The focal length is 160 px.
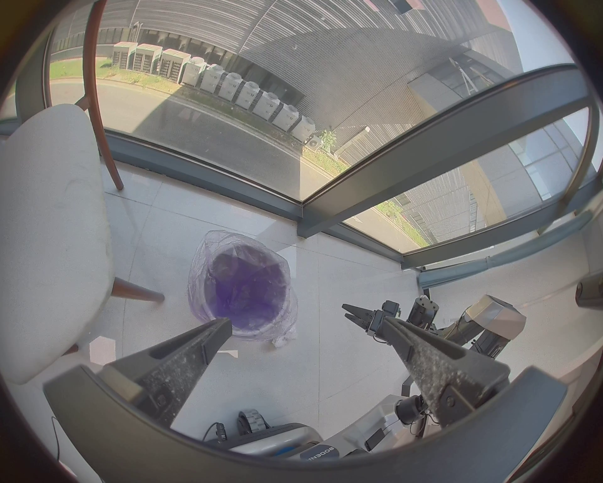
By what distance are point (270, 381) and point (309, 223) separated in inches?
26.77

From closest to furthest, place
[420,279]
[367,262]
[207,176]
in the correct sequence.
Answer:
[207,176] → [367,262] → [420,279]

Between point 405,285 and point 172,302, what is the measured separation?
1.91 meters

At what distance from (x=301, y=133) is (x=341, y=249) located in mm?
703

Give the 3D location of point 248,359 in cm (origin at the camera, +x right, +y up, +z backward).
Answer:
(-19.1, -42.4, -49.7)

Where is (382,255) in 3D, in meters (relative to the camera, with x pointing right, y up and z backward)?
(0.702, -0.115, -1.325)

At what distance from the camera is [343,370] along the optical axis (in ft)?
2.37

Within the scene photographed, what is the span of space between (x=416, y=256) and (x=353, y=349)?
114.2 centimetres

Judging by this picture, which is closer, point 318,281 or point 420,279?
point 318,281

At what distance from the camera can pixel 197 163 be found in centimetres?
52.9

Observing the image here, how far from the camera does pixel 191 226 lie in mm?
515

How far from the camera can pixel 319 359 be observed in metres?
0.67

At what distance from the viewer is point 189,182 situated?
53.0 centimetres

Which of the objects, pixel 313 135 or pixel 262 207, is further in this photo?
pixel 262 207

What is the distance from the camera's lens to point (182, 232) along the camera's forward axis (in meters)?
0.49

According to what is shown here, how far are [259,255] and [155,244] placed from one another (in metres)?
0.38

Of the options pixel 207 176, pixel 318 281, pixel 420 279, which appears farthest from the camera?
pixel 420 279

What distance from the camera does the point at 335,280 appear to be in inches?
34.94

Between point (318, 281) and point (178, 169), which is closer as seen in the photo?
point (178, 169)

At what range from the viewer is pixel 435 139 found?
0.32 metres

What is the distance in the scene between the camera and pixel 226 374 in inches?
17.06

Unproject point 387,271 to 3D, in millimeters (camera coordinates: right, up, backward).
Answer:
(766, -262, -1329)

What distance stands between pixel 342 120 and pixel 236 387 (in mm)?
947
